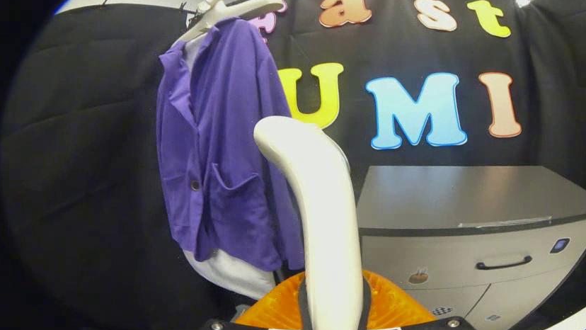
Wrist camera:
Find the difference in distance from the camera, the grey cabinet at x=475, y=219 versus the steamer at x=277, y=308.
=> 16.1 cm
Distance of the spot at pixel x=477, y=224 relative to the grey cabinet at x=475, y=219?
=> 1.3 cm
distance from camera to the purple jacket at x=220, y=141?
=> 41.9 cm
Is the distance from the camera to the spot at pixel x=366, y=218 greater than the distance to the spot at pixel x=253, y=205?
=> no
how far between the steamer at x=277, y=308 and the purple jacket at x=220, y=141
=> 37.7 cm
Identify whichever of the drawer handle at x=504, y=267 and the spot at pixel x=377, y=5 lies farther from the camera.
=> the spot at pixel x=377, y=5
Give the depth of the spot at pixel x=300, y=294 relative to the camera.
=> 9.7 cm
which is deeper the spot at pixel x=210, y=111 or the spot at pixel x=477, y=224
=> the spot at pixel x=210, y=111
